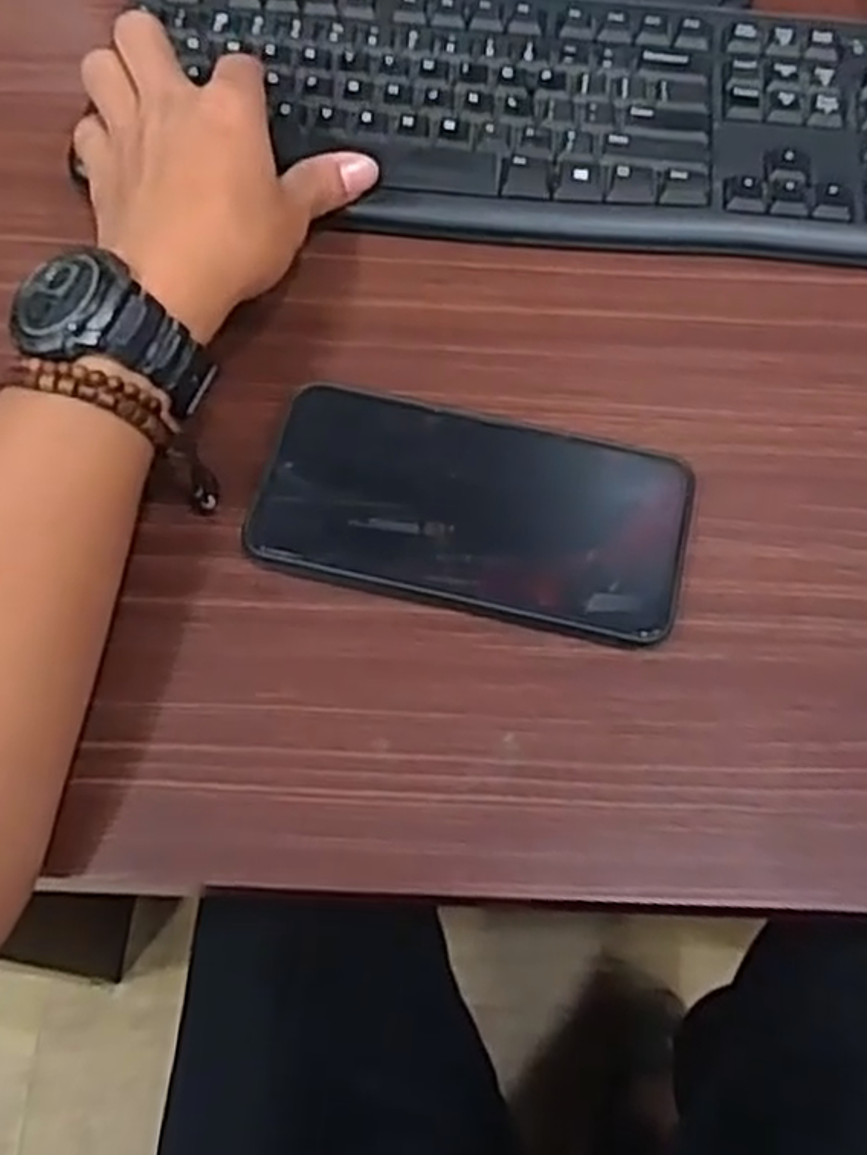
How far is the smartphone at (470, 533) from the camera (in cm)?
39.2
